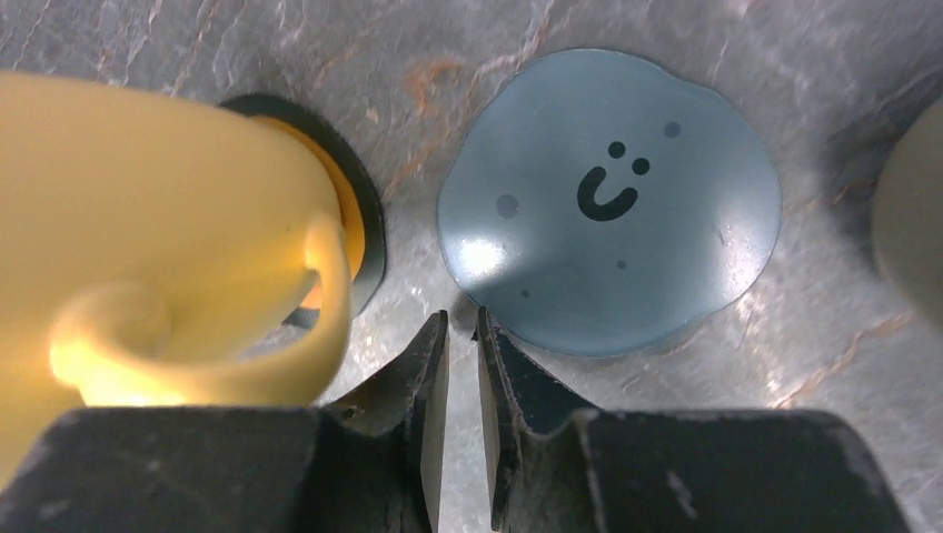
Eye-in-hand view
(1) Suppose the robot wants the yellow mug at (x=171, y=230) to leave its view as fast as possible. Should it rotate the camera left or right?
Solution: Right
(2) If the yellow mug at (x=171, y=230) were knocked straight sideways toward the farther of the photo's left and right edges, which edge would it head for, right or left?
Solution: Right
